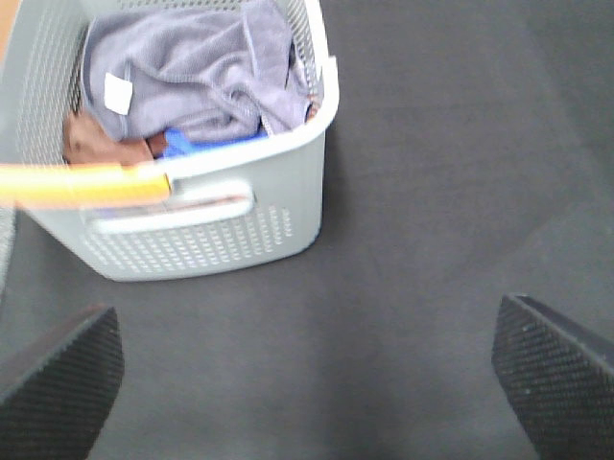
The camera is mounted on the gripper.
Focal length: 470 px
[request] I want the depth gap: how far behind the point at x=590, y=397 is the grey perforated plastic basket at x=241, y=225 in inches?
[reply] 11.6
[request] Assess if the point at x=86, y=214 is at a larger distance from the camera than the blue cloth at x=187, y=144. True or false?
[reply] false
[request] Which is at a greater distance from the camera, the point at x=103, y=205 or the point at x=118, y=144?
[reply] point at x=118, y=144
